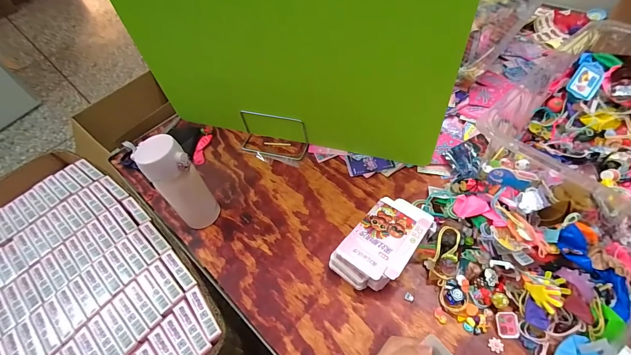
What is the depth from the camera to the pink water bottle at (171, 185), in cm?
52.1
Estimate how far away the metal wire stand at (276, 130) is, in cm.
66.3
